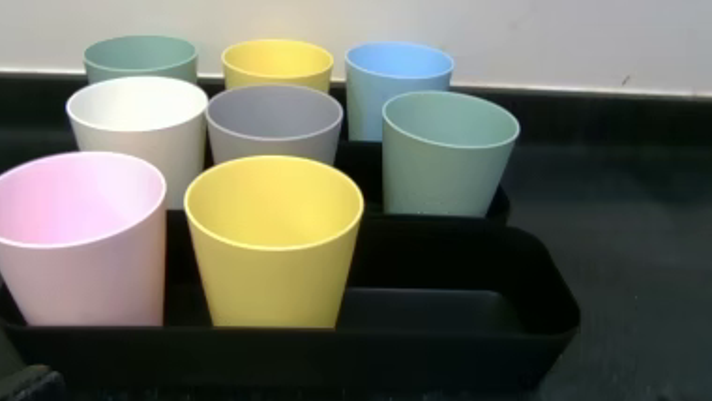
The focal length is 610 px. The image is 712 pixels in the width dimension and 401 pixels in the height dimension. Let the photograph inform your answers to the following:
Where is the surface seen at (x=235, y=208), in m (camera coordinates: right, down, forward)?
(-0.056, 0.004, 0.280)

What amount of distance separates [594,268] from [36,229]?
31.5cm

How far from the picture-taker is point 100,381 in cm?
26.6

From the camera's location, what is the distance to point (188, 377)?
0.267 m

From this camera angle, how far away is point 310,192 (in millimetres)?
284

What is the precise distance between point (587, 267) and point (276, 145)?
0.210m

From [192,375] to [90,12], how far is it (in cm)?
30.2

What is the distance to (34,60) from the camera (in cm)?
45.5

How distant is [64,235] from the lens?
10.89 inches

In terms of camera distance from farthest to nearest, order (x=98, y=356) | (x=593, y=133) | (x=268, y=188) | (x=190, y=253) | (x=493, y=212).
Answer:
(x=593, y=133) > (x=493, y=212) > (x=190, y=253) > (x=268, y=188) > (x=98, y=356)

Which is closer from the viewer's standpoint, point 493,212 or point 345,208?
point 345,208

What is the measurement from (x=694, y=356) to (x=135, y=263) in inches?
11.17

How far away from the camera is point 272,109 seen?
14.30 inches

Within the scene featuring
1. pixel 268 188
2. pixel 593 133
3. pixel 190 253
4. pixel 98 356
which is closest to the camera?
pixel 98 356

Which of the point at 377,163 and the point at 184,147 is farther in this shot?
the point at 377,163

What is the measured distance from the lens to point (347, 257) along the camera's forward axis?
25.8cm

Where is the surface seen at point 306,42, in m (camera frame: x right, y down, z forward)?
(-0.038, -0.120, 0.466)

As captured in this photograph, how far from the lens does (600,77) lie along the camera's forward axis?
0.510 metres

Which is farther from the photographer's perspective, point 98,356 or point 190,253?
point 190,253

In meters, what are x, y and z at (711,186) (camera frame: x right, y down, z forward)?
(0.281, -0.011, 0.496)

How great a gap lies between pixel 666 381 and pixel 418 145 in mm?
170

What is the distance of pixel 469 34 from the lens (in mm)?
478

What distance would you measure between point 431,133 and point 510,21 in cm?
16.0
